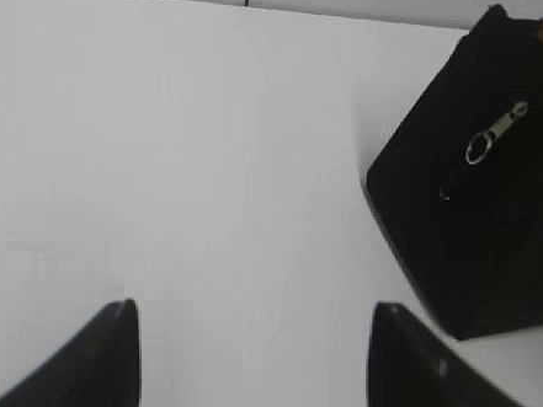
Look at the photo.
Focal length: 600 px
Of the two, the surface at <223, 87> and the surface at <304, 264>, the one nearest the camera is the surface at <304, 264>.
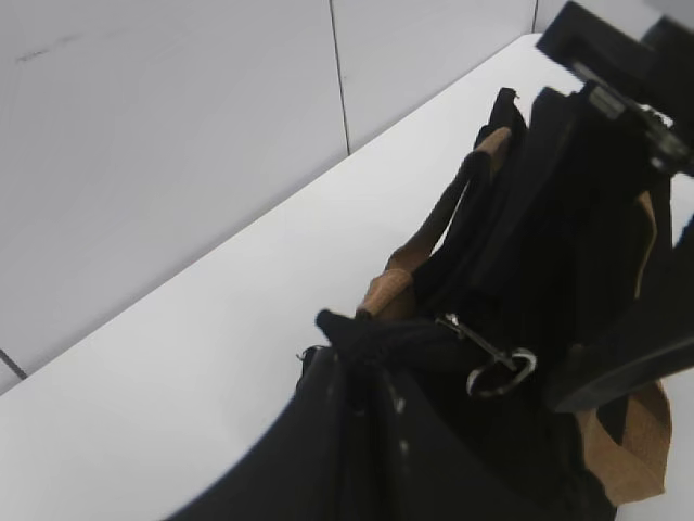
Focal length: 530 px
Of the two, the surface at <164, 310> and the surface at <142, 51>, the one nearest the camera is the surface at <142, 51>.
